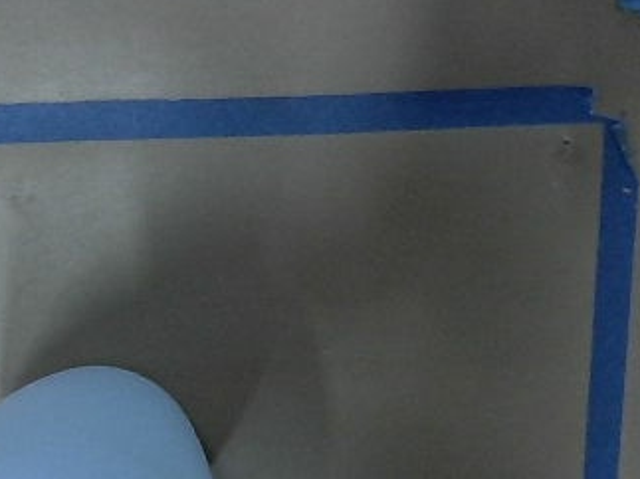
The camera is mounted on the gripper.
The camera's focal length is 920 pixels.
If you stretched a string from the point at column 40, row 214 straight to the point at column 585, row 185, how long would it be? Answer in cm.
14.2 centimeters.

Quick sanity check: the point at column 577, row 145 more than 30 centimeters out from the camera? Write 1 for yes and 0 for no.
0

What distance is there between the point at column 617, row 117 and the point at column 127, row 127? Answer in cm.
12.5 centimeters.

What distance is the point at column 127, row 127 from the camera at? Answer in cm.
23.2 centimeters.

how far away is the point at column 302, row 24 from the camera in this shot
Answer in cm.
22.9 centimeters.

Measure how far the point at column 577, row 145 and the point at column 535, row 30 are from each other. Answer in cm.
3.1 centimeters.

